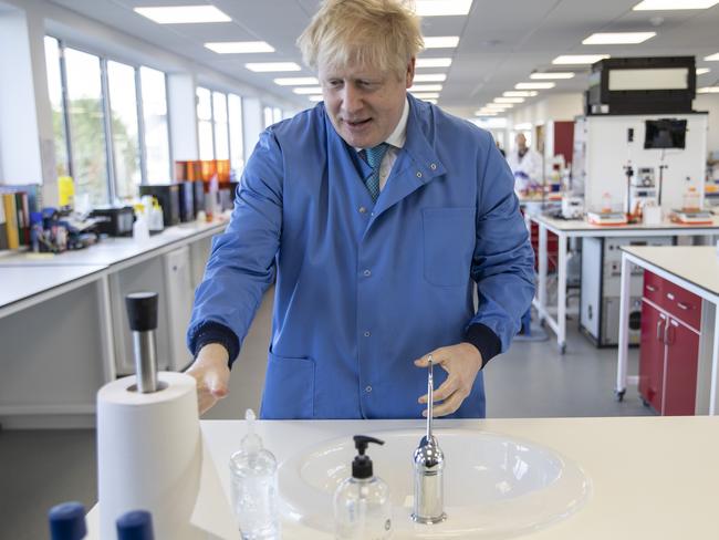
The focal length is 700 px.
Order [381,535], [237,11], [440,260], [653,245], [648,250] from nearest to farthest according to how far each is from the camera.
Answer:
[381,535], [440,260], [648,250], [653,245], [237,11]

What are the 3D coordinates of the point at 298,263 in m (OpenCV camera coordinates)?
(-0.13, -0.01, 1.49)

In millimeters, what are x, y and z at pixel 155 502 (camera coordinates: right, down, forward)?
(-212, 242, 726)

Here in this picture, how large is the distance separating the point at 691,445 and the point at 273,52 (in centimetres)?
728

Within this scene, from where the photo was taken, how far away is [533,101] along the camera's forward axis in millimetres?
15844

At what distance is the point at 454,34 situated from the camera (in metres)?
7.04

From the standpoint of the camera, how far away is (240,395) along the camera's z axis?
4113 millimetres

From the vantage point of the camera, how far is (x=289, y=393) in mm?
1498

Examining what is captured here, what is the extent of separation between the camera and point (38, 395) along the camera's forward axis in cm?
372

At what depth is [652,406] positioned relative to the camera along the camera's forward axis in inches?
149

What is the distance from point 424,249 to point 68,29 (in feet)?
16.6

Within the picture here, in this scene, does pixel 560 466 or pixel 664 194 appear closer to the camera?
pixel 560 466

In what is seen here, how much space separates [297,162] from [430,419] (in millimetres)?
650

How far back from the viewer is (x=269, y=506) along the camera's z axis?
3.07 ft

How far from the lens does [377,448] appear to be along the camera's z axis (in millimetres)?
1291

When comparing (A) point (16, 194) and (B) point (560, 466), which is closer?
(B) point (560, 466)

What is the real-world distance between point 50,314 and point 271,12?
3250 mm

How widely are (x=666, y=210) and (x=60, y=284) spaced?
4.33 m

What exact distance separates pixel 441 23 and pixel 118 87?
3299 mm

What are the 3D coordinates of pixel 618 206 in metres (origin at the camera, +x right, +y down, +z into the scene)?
(1.98, -0.48, 5.32)

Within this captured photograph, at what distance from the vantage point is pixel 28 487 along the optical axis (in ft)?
9.82

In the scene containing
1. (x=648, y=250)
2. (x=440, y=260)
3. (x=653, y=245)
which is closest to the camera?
(x=440, y=260)

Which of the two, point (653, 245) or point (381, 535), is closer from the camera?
point (381, 535)
